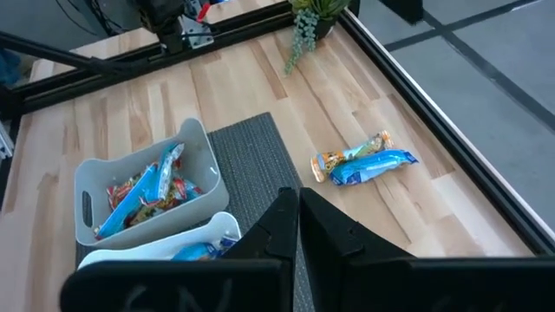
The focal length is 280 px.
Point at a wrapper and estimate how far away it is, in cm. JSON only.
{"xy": [326, 160], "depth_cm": 42.3}
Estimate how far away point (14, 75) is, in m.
1.950
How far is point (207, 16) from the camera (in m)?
0.707
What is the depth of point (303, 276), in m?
0.369
